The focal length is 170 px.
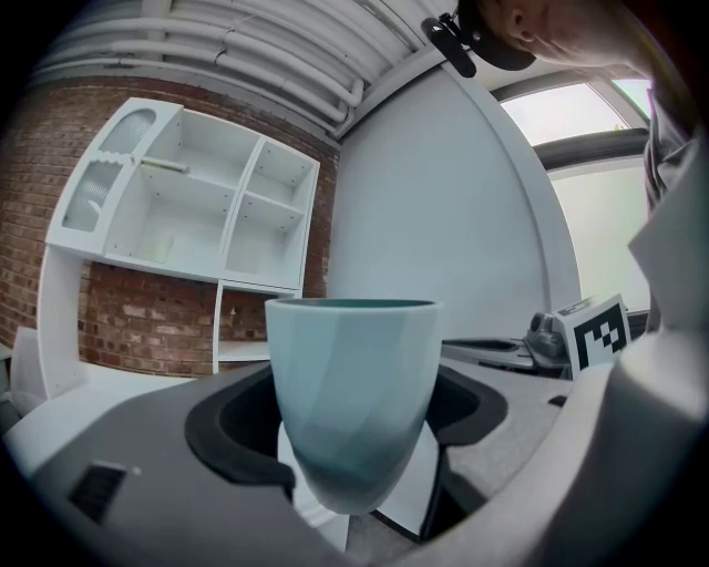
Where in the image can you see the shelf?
(201, 209)

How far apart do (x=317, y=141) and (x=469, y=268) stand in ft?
4.73

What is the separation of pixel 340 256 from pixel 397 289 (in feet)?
1.51

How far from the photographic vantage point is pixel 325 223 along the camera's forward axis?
3.638 feet

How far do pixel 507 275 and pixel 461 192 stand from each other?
343mm

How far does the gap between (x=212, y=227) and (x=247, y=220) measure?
0.542 ft

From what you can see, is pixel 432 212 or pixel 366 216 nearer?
pixel 432 212

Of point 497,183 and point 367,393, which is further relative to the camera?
point 497,183

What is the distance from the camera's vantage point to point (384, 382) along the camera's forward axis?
0.180 ft

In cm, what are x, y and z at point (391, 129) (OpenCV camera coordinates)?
(23.5, -98.0, 83.6)

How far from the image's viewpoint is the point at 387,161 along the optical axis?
830mm

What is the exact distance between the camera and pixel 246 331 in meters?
0.72

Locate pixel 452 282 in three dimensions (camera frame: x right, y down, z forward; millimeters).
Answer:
(331, 5, 518)

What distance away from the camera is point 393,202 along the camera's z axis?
76.0 cm

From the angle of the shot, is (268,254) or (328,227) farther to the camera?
(328,227)

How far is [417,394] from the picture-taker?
6.2 cm

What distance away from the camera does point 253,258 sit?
0.72 metres

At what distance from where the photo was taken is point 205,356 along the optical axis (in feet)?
1.88

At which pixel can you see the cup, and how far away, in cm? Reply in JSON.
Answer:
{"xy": [352, 367], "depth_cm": 5.4}
